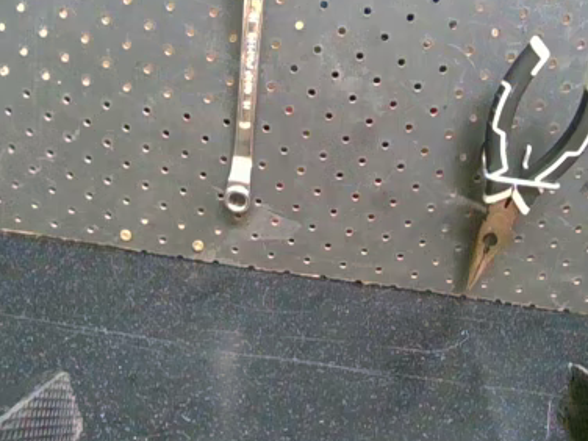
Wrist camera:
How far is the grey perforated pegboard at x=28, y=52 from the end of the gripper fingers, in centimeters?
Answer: 31.4 centimeters.
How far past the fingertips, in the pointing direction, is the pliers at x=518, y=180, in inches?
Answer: 8.4 inches.
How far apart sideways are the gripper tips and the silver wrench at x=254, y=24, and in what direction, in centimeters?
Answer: Left 4.8 centimeters.
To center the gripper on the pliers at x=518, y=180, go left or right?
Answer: Right.
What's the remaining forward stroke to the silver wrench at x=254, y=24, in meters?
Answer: 0.241 meters.
